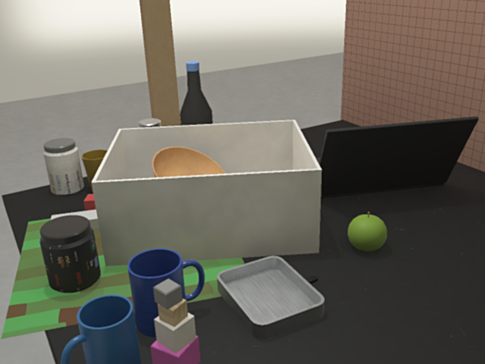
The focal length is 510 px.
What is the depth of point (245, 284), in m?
0.879
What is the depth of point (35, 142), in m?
3.791
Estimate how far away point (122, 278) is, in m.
0.914
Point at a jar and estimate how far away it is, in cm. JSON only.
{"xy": [63, 166], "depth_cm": 121.2}
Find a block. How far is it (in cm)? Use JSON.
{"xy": [173, 313], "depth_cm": 60.7}
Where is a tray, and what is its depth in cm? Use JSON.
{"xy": [270, 296], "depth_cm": 84.6}
